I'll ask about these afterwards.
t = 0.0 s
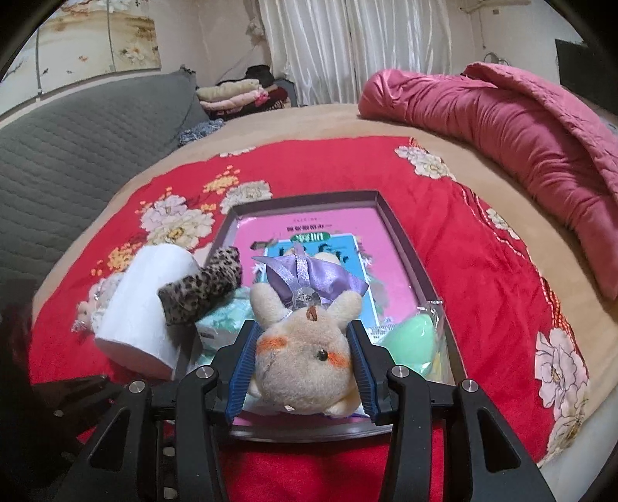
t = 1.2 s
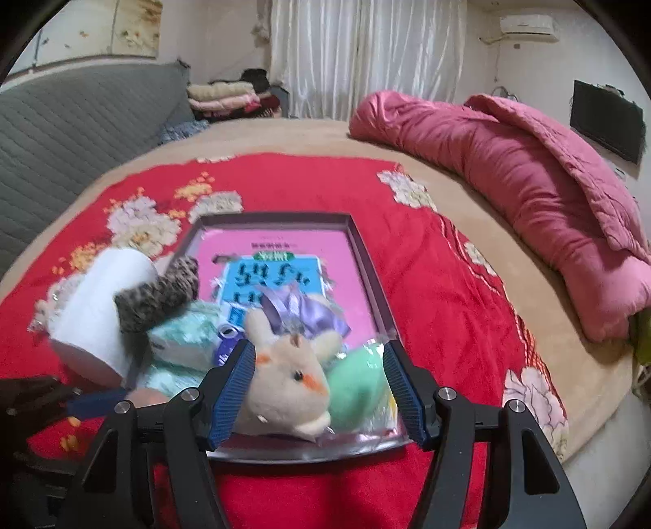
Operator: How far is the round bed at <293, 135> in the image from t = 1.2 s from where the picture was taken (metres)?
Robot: 0.963
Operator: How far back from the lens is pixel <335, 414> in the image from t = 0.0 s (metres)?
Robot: 0.098
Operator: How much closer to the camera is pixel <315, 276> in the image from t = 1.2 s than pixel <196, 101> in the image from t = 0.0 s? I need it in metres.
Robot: 1.072
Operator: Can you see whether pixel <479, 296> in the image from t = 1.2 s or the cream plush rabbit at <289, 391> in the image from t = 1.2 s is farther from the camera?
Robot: pixel <479, 296> in the image from t = 1.2 s
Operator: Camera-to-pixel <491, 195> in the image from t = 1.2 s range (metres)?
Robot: 0.538
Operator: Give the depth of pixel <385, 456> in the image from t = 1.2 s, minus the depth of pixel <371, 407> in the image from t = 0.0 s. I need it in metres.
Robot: 0.078
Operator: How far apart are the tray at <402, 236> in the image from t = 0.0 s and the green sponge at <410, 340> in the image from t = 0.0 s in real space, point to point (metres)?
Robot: 0.156
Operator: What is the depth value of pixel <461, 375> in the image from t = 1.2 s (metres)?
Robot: 0.194
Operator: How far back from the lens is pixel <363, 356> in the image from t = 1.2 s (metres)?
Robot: 0.150
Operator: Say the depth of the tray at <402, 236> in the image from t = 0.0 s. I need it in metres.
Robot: 0.258
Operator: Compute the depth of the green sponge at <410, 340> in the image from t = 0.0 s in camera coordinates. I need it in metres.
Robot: 0.132
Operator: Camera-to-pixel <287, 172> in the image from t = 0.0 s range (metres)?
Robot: 0.494
